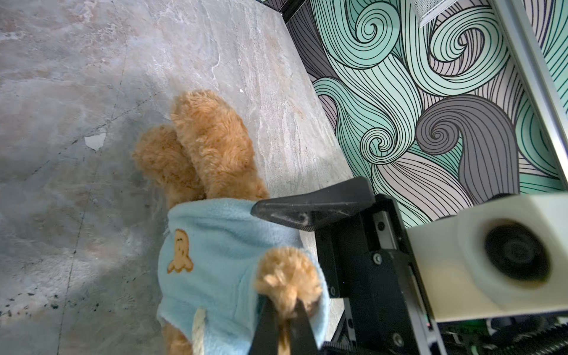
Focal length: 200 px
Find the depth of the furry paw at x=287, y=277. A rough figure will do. 82 mm
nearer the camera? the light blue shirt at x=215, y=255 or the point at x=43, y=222 the light blue shirt at x=215, y=255
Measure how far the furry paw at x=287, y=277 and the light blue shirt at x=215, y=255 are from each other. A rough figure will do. 67 mm
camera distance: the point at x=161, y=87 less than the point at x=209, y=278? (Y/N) N
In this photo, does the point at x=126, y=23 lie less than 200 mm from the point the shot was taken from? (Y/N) N
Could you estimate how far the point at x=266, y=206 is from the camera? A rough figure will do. 121 mm
